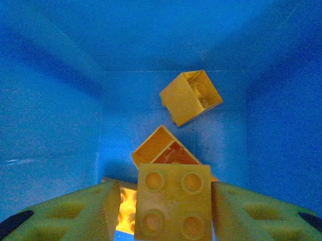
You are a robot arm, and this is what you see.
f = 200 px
Query: Range to the yellow two-by-two brick at x=173, y=203, in cm?
Result: Close to 8 centimeters.
